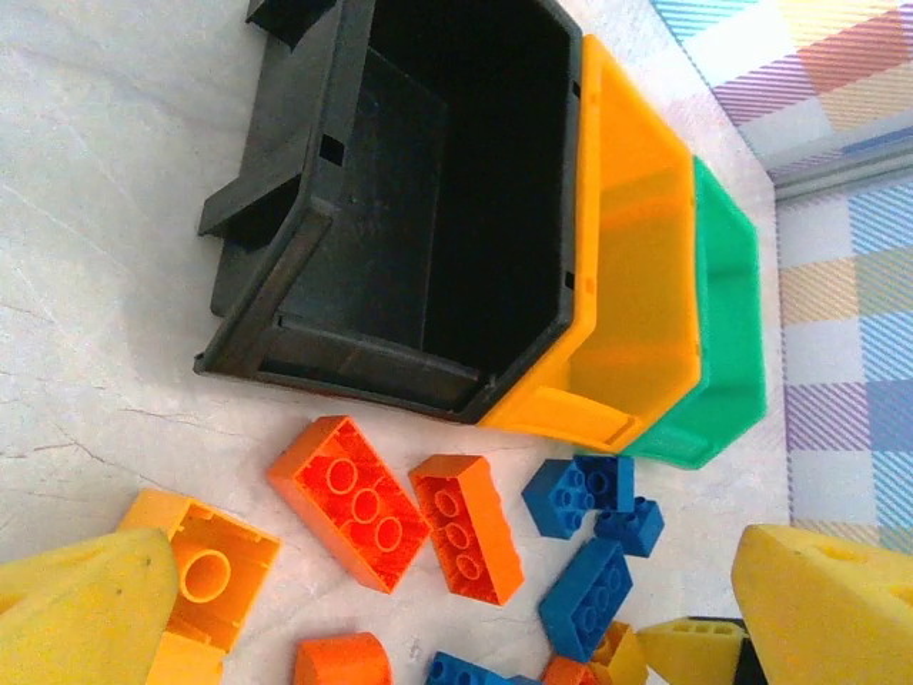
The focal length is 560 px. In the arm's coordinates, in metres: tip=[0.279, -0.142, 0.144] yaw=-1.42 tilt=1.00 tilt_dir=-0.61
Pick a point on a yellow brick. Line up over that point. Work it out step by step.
Yellow brick: pixel (200, 570)
Spot straight below the gripper: (217, 519)
Error right in the picture: about -0.001 m
Error up in the picture: about -0.013 m
Picture right, in the arm's axes = (cos(yaw), sin(yaw)) = (cos(-1.42), sin(-1.42)) = (0.150, -0.989)
Picture up, in the arm's axes = (-sin(yaw), cos(yaw)) = (0.989, 0.150)
Move = error right * picture right + error up * picture up = -0.001 * (0.150, -0.989) + (-0.013) * (0.989, 0.150) = (-0.013, -0.001) m
New position = tip + move = (0.279, -0.142) + (-0.013, -0.001) = (0.266, -0.143) m
Distance to move = sqrt((-0.013)^2 + (-0.001)^2) = 0.013 m
Lined up to begin with (within 0.02 m)? 0.013 < 0.02, so yes
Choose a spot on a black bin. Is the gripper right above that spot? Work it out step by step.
Black bin: pixel (428, 200)
Spot straight below the gripper: (217, 519)
Error right in the picture: about 0.111 m
Error up in the picture: about 0.142 m
Picture right, in the arm's axes = (cos(yaw), sin(yaw)) = (cos(-1.42), sin(-1.42)) = (0.150, -0.989)
Picture up, in the arm's axes = (-sin(yaw), cos(yaw)) = (0.989, 0.150)
Move = error right * picture right + error up * picture up = 0.111 * (0.150, -0.989) + 0.142 * (0.989, 0.150) = (0.157, -0.088) m
New position = tip + move = (0.279, -0.142) + (0.157, -0.088) = (0.436, -0.230) m
Distance to move = sqrt(0.157^2 + (-0.088)^2) = 0.180 m
Lined up (within 0.02 m)? 0.180 >= 0.02, so no
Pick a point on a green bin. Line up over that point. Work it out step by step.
Green bin: pixel (721, 328)
Spot straight below the gripper: (217, 519)
Error right in the picture: about 0.356 m
Error up in the picture: about 0.108 m
Picture right, in the arm's axes = (cos(yaw), sin(yaw)) = (cos(-1.42), sin(-1.42)) = (0.150, -0.989)
Picture up, in the arm's axes = (-sin(yaw), cos(yaw)) = (0.989, 0.150)
Move = error right * picture right + error up * picture up = 0.356 * (0.150, -0.989) + 0.108 * (0.989, 0.150) = (0.160, -0.336) m
New position = tip + move = (0.279, -0.142) + (0.160, -0.336) = (0.439, -0.478) m
Distance to move = sqrt(0.160^2 + (-0.336)^2) = 0.372 m
Lined up to begin with (within 0.02 m)? 0.372 >= 0.02, so no
